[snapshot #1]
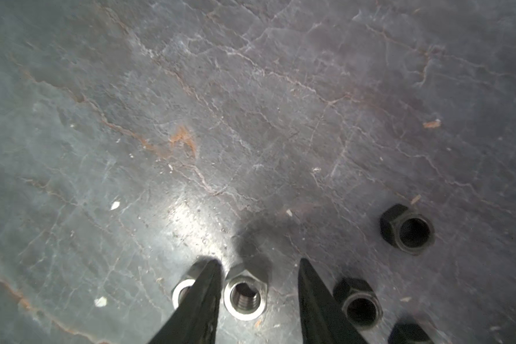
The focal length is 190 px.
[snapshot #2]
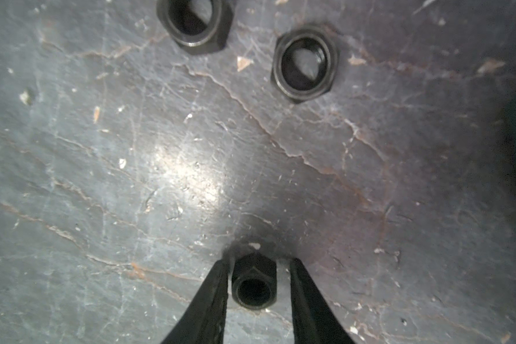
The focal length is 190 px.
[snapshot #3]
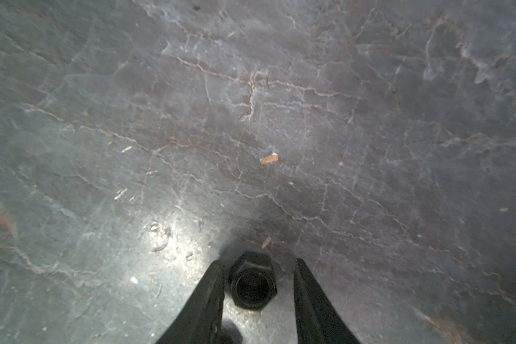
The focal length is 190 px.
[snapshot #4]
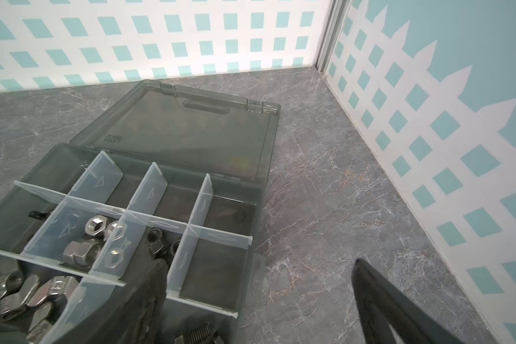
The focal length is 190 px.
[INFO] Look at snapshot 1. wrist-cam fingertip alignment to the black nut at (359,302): right by 0.055 m, down by 0.023 m
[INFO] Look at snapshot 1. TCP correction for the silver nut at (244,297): left by 0.009 m, down by 0.028 m
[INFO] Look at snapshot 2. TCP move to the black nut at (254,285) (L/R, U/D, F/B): left by 0.003 m, down by 0.002 m, back by 0.004 m
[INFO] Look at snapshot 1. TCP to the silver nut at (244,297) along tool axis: 0.007 m
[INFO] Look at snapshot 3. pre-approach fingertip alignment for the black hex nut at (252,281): left by 0.004 m, down by 0.001 m
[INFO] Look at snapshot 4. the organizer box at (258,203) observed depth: 0.269 m
